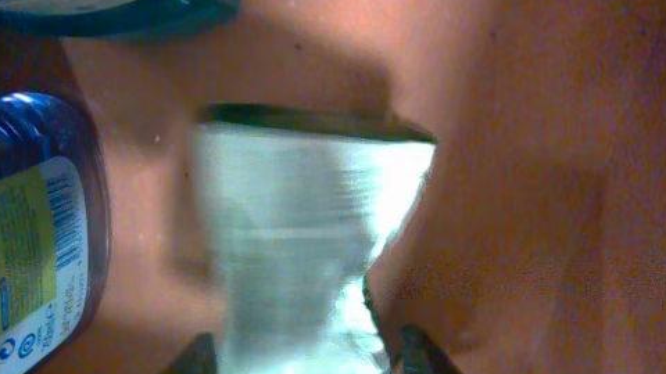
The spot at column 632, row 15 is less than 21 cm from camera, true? Yes
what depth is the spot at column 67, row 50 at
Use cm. 13.0
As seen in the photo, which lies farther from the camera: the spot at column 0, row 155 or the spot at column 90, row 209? spot at column 90, row 209
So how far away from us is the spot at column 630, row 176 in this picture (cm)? 12.2
